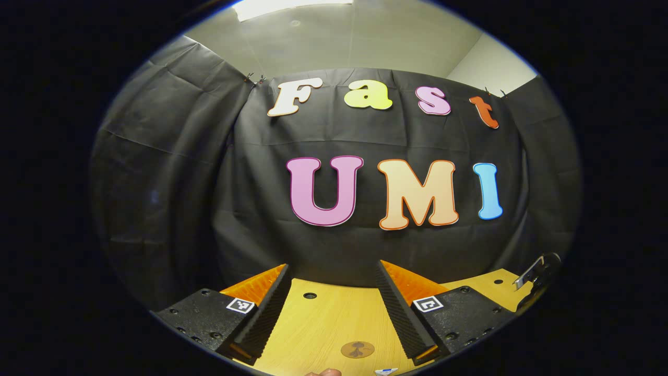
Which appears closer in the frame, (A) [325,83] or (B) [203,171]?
(B) [203,171]

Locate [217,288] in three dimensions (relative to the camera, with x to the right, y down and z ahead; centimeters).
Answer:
(-62.5, 60.2, 58.2)

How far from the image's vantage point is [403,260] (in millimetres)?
568

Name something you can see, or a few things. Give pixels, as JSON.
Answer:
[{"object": "coaster", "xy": [357, 349]}]

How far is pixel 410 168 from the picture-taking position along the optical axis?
23.26 inches

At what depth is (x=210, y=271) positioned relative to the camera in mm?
592

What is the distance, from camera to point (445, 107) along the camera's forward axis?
632 millimetres

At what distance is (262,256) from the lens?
66.0cm

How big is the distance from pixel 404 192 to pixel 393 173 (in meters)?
0.091

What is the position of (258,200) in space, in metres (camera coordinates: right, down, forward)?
(-0.331, 0.053, 0.687)

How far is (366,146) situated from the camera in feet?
2.148

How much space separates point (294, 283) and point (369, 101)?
105.6 cm

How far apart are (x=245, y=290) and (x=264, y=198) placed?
25.06 inches

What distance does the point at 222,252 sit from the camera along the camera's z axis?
2.127 ft

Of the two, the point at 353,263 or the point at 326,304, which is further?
the point at 353,263

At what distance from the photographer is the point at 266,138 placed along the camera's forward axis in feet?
2.530

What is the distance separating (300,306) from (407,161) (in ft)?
2.421

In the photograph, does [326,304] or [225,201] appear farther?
[225,201]
